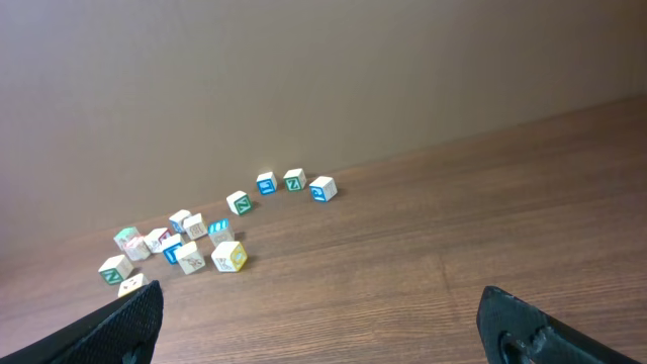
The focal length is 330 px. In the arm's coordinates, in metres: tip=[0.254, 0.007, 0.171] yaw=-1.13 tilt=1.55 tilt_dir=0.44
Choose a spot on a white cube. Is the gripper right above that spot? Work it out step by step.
White cube: pixel (189, 257)
Where the gripper would land: below the picture
Gap right in the picture: about -0.239 m
Gap up in the picture: about 0.296 m
Picture right, in the arm's axes = (cos(yaw), sin(yaw)) = (cos(-1.13), sin(-1.13)) = (0.427, -0.904)
Picture up, in the arm's axes = (-sin(yaw), cos(yaw)) = (0.904, 0.427)
Move = gap right * picture right + gap up * picture up = -0.239 * (0.427, -0.904) + 0.296 * (0.904, 0.427) = (0.166, 0.342) m
New position = tip + move = (0.254, 0.007) + (0.166, 0.342) = (0.420, 0.349) m
Distance to move = sqrt(0.166^2 + 0.342^2) = 0.380 m
Lined up (within 0.02 m)? 0.380 >= 0.02, so no
